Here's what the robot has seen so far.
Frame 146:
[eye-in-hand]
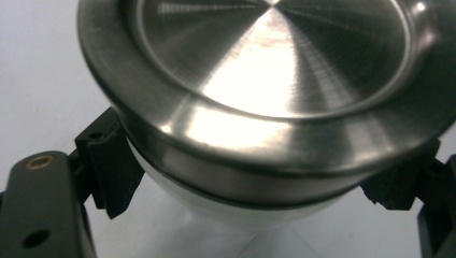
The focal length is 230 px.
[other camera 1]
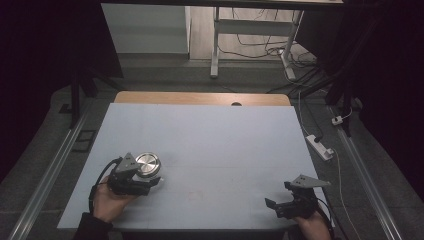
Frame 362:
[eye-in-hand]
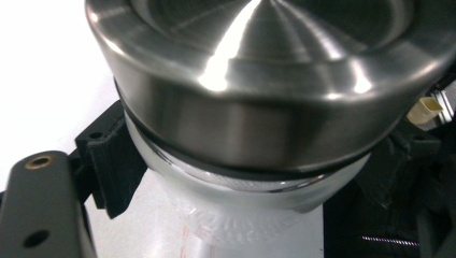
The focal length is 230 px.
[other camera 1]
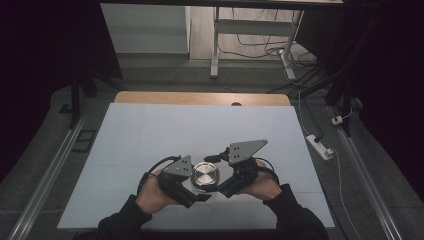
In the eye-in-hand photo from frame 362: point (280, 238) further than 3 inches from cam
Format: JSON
{"answer": true}

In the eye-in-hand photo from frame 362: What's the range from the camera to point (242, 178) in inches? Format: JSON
{"answer_in": 2.4}

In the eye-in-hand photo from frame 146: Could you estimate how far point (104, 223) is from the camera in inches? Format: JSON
{"answer_in": 5.8}

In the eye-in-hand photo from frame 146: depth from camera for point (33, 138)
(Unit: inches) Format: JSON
{"answer_in": 6.9}

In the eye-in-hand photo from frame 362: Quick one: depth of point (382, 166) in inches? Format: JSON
{"answer_in": 3.0}

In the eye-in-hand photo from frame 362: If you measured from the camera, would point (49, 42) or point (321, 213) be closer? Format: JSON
{"answer": "point (321, 213)"}

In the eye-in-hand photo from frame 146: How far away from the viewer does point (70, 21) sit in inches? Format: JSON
{"answer_in": 9.6}

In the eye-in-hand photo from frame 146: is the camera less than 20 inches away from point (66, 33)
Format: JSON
{"answer": true}

